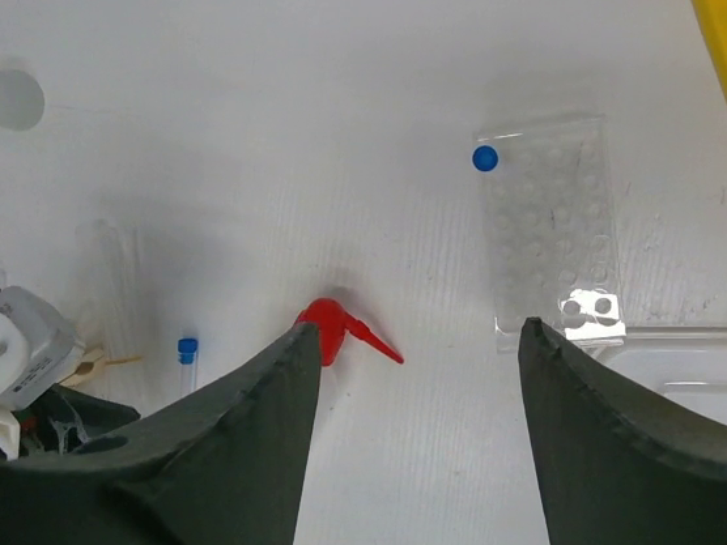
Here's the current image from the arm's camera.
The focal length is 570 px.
Hey, which is nearer the camera, the spot at pixel <417, 29> or the spot at pixel <122, 451>?
Answer: The spot at pixel <122, 451>
Is it the spot at pixel <4, 153> or the spot at pixel <564, 47> that's farther from the camera?
Answer: The spot at pixel <4, 153>
Estimate the distance that separates the spot at pixel <564, 47> and the spot at pixel <417, 29>.
Answer: About 9 cm
how far the spot at pixel <76, 298> from the spot at pixel <473, 340>
Answer: About 31 cm
Camera-to-spot at pixel <76, 298> range?
Answer: About 46 cm
What's the camera depth reading for the spot at pixel <473, 340>?
Answer: About 37 cm
What's the range from the camera to the spot at pixel <718, 82>?
Answer: About 31 cm
What's the spatial distance between the spot at pixel <718, 82> and the spot at pixel <122, 451>?
Answer: About 36 cm
